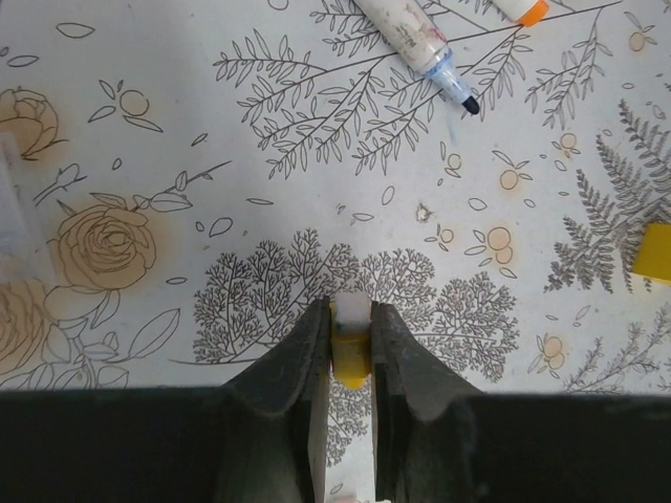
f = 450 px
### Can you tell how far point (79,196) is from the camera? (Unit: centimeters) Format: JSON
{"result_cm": 14}

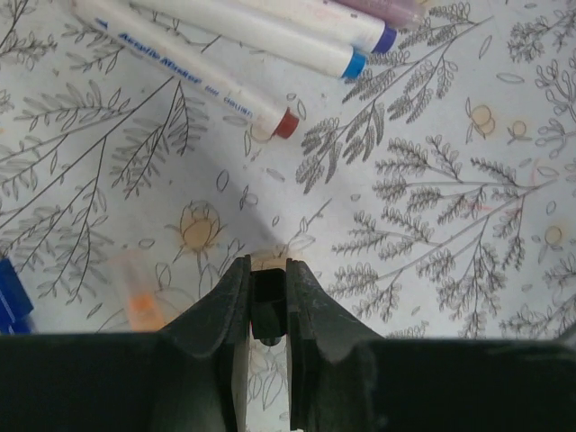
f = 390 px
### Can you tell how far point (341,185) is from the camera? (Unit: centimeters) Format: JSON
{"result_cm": 17}

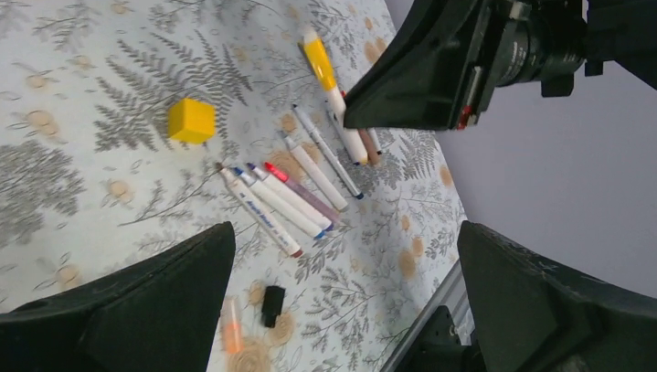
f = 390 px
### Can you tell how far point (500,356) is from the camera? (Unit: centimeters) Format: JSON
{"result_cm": 11}

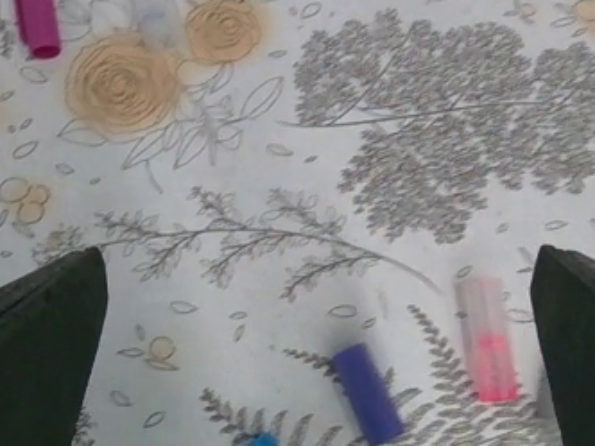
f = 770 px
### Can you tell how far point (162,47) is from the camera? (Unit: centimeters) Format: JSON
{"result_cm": 27}

